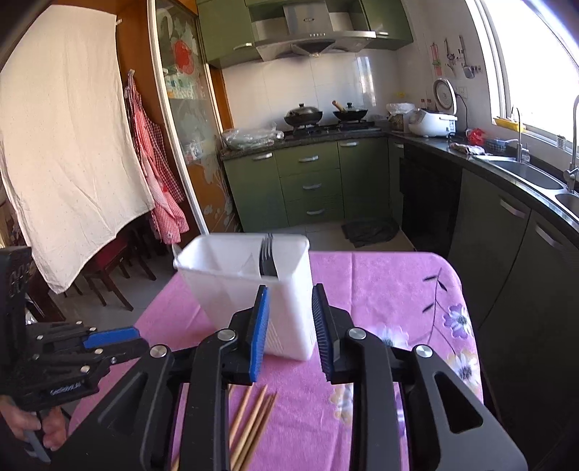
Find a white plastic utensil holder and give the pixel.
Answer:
(253, 290)

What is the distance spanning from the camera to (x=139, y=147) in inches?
36.46

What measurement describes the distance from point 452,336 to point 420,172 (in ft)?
3.61

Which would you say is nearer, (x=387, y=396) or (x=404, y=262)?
(x=387, y=396)

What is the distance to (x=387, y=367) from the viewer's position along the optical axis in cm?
6.1

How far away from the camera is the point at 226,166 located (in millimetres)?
1612

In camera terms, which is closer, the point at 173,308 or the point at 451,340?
the point at 451,340

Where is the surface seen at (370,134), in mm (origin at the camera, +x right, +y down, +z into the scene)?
(613, -773, 1435)

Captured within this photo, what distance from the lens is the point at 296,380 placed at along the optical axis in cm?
23.8

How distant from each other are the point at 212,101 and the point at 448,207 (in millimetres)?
1810

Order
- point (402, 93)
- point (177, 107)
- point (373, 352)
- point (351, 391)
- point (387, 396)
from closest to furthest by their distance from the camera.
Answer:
point (387, 396) < point (373, 352) < point (351, 391) < point (177, 107) < point (402, 93)

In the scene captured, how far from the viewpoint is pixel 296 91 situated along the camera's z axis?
174.0 centimetres

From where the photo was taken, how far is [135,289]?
1.64m

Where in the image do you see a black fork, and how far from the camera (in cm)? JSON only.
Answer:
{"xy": [267, 261], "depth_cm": 23.1}

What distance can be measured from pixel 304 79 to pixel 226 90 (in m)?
0.74

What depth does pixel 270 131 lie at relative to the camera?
160.9cm

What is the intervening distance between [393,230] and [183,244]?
1565mm

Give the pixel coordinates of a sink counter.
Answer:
(521, 170)

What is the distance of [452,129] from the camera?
97.9 cm

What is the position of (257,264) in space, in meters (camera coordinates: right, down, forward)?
(-0.032, 0.027, 0.242)
